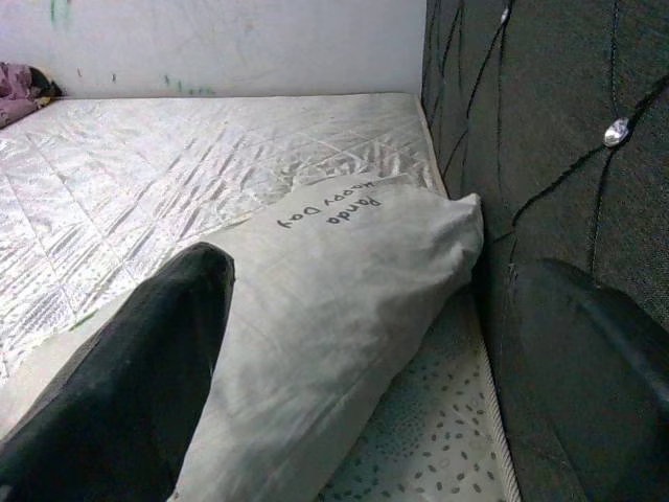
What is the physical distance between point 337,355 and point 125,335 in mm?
344

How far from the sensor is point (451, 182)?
2.621 ft

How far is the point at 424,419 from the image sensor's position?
46.9cm

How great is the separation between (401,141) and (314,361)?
30.71 inches

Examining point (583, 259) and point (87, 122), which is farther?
point (87, 122)

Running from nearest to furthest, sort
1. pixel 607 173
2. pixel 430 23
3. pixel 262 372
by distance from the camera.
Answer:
pixel 607 173 → pixel 262 372 → pixel 430 23

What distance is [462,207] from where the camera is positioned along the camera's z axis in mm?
568

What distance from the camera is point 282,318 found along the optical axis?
1.305 ft

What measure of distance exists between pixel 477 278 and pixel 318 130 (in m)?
0.695

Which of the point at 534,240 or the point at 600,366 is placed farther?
the point at 534,240

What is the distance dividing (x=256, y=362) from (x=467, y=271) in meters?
0.298

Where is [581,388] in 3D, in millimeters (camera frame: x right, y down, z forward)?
(44, 26, 75)

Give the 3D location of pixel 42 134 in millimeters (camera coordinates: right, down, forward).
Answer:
(-844, -319, 1224)

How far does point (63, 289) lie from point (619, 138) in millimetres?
759

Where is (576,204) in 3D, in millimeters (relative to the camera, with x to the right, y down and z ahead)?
(176, -29, 308)

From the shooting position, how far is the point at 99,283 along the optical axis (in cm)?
69.2

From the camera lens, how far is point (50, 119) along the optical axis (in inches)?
51.72

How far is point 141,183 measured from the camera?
95.5 cm

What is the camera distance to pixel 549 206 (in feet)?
1.164

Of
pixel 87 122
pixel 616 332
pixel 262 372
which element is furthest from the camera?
pixel 87 122

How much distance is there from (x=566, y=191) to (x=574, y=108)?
0.062 m

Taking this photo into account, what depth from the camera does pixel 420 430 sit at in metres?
0.460

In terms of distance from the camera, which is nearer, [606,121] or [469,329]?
[606,121]
